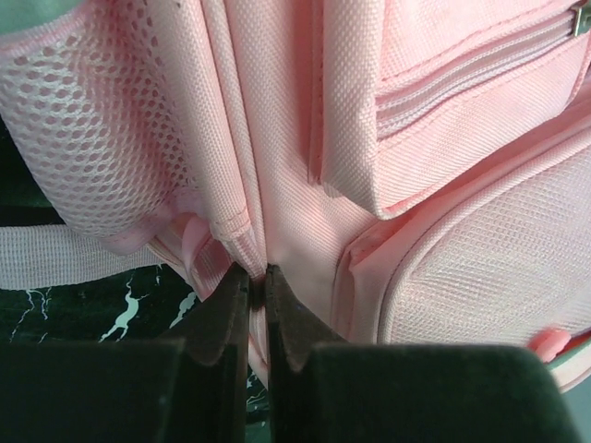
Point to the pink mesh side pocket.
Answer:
(90, 138)

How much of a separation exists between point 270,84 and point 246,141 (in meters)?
0.014

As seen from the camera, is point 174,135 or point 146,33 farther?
point 174,135

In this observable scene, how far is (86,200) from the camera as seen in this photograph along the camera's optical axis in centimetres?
9.9

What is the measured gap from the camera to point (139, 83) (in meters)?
0.094

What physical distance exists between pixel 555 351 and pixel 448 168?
9.8 cm

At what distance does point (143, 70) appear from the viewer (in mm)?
93

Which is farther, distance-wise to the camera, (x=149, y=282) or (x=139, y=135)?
(x=149, y=282)

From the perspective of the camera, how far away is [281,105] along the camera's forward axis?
0.294 feet

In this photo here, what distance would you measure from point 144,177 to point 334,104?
0.057 metres

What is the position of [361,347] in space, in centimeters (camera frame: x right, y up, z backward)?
(0.6, -1.1, -3.4)

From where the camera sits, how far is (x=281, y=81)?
0.285 feet

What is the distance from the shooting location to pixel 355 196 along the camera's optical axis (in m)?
0.100

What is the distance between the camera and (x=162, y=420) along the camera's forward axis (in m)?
0.030

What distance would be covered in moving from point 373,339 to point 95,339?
5.82 inches

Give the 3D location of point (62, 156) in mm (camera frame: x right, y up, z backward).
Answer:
(-54, 15, -89)

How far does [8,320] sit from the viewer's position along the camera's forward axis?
160mm

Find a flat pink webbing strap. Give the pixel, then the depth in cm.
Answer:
(17, 254), 14.7 cm

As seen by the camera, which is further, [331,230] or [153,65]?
[331,230]
